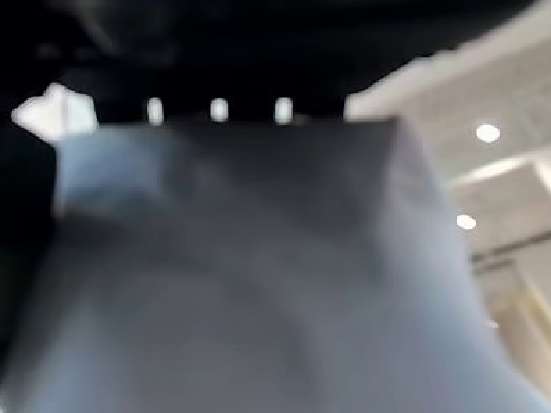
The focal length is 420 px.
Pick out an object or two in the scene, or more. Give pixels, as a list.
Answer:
- blurred grey mass (274,326)

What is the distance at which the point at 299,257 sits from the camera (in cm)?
7.3

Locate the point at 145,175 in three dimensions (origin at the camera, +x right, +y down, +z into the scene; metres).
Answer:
(-0.026, -0.006, 0.082)

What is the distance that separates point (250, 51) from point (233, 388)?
5.0 cm

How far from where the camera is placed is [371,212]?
0.077 meters

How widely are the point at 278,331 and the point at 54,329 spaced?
0.120ft

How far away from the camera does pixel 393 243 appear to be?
0.075 metres

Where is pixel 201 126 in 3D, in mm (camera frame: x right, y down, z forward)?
(-15, -17, 86)

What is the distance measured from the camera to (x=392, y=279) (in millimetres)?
72

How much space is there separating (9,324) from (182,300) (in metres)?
0.030

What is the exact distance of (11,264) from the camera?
0.216 ft

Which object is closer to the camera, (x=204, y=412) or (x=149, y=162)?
(x=204, y=412)

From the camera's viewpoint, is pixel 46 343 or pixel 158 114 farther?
pixel 158 114

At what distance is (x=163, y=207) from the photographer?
7.8 cm

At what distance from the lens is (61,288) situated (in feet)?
0.230

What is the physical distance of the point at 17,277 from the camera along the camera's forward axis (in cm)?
6.7
